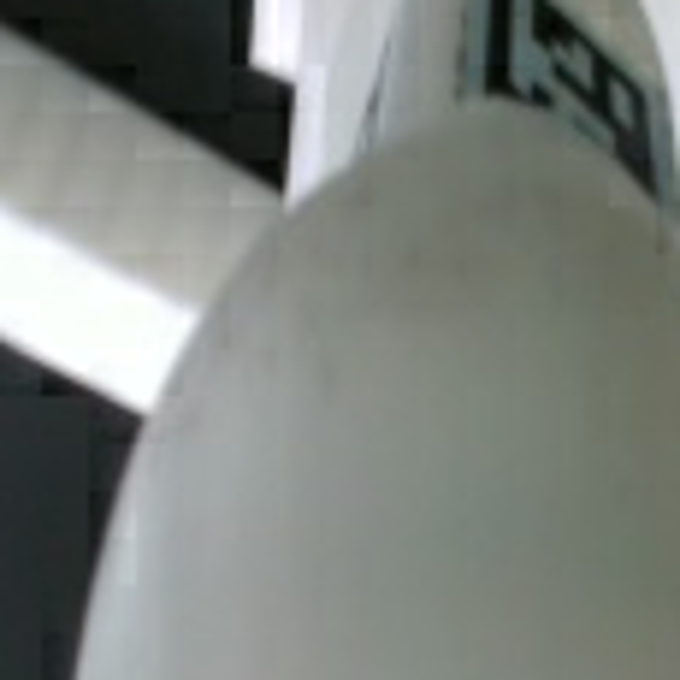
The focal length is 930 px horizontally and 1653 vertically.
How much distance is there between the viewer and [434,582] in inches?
2.38

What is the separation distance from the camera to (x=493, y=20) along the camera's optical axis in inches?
3.91

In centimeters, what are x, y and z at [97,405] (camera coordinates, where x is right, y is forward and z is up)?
(-6.2, 25.3, -1.0)

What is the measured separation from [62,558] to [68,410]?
0.110 ft

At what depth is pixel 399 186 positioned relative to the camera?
0.07 metres

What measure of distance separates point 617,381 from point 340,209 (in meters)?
0.02

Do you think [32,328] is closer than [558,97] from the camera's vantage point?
No

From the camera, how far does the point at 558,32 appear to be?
10.5 centimetres

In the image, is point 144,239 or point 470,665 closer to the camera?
point 470,665

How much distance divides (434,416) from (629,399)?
0.54 inches

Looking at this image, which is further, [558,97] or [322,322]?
[558,97]

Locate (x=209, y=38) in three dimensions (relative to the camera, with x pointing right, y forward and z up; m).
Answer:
(-0.027, 0.210, 0.036)

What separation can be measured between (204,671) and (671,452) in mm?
33

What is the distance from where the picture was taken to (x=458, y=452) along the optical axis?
2.42 inches

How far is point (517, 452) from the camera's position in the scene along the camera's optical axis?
0.202ft

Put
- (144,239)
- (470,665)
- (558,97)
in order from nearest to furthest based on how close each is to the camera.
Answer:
1. (470,665)
2. (558,97)
3. (144,239)

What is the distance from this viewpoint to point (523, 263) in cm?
6.5

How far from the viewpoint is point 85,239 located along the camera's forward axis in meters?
0.20

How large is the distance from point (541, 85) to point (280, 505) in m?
0.05

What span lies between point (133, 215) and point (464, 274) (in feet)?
0.49

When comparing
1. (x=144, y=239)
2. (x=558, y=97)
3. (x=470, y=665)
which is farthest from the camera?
(x=144, y=239)

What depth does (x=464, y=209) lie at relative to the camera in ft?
0.22

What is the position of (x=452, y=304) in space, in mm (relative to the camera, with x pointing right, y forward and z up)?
(8, 64, 1)
